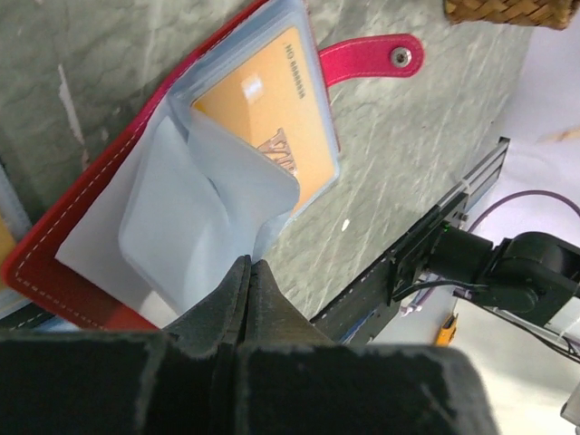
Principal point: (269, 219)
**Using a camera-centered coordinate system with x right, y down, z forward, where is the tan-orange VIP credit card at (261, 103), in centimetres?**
-0.3, -4.7, 15.8

